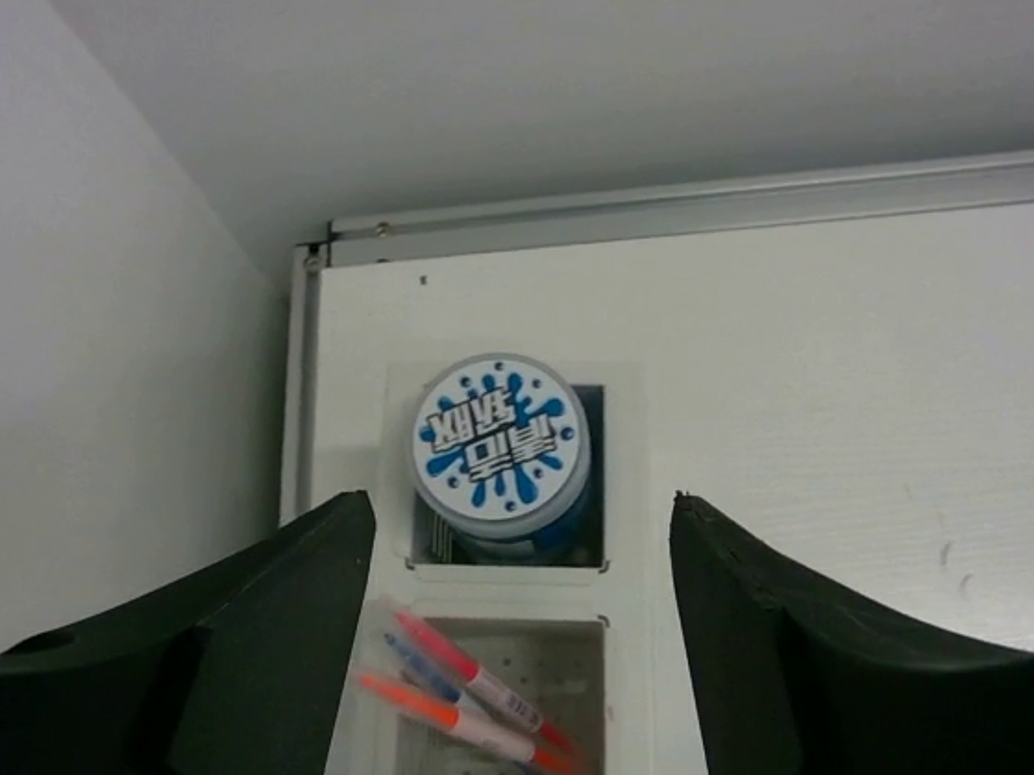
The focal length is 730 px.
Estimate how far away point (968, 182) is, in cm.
48.2
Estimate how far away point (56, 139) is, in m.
0.367
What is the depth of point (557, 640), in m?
0.359
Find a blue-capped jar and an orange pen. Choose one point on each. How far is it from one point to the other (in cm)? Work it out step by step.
Blue-capped jar: at (500, 426), depth ~ 25.1 cm
Orange pen: at (415, 703), depth ~ 26.2 cm
Difference across the image ~ 10.6 cm
Depth difference = 26.2 - 25.1 = 1.1 cm
Distance = sqrt(difference across the image**2 + depth difference**2) = sqrt(10.6**2 + 1.1**2) = 10.7 cm
